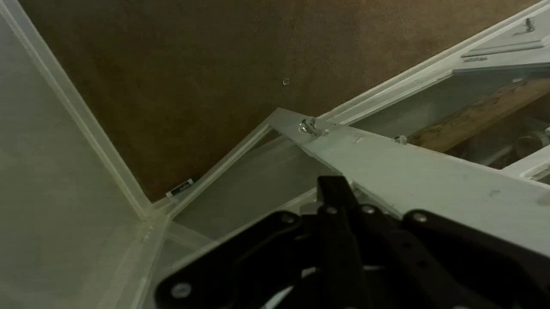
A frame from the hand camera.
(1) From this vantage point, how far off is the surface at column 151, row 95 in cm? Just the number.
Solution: 93.8
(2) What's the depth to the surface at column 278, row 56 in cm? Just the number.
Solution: 98.0
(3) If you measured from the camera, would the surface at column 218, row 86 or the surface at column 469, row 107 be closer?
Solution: surface at column 469, row 107
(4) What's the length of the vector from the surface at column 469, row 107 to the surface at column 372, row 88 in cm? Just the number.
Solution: 42.8
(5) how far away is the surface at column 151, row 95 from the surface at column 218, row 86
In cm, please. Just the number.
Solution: 20.1
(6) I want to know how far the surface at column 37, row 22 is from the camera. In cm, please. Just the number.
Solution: 85.1
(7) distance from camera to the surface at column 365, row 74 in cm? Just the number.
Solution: 104.5
